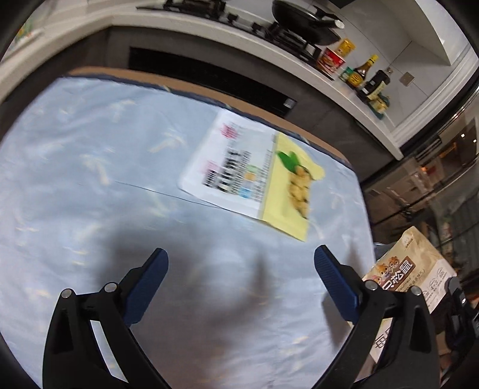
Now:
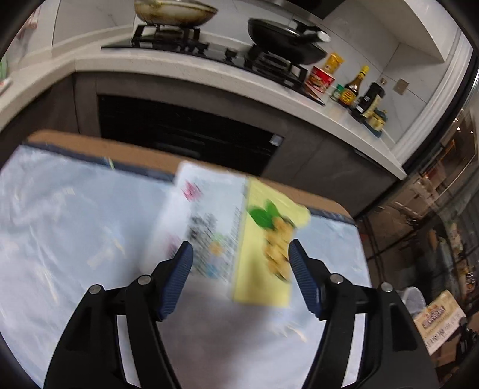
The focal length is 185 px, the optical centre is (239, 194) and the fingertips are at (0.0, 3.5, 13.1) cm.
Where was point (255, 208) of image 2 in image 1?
[282, 154]
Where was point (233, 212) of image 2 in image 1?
[265, 153]
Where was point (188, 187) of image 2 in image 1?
[225, 129]
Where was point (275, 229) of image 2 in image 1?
[297, 174]
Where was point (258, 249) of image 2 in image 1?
[284, 185]
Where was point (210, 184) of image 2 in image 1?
[245, 129]
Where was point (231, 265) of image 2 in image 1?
[262, 190]
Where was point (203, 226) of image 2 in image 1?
[238, 158]
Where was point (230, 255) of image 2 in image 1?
[261, 182]
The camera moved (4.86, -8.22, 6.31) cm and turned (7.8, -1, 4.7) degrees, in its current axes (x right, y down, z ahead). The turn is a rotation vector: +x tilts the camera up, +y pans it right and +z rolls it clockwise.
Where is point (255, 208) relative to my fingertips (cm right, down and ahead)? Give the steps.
In image 1: (282, 154)
Lens distortion: too large to triangulate
Depth ~ 21.5 cm
Right of the camera = (x - centre x) * depth / focal length = (255 - 239) * 21.5 / 185 = 1.9 cm
Down from the camera = (y - centre y) * depth / focal length = (208 - 194) * 21.5 / 185 = 1.6 cm
From the fingertips = (right, down, depth) - fingertips = (1.9, 1.6, 21.5) - (0.0, 3.5, 13.1) = (1.9, -1.9, 8.4) cm
Between the fingers? no
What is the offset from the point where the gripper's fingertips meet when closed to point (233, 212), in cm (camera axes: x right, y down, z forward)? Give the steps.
In image 1: (265, 153)
Lens distortion: too large to triangulate
Depth ~ 20.4 cm
Right of the camera = (x - centre x) * depth / focal length = (233 - 239) * 20.4 / 185 = -0.7 cm
Down from the camera = (y - centre y) * depth / focal length = (212 - 194) * 20.4 / 185 = 2.0 cm
From the fingertips = (right, down, depth) - fingertips = (-0.7, 2.0, 20.4) - (0.0, 3.5, 13.1) = (-0.7, -1.5, 7.3) cm
Between the fingers? no
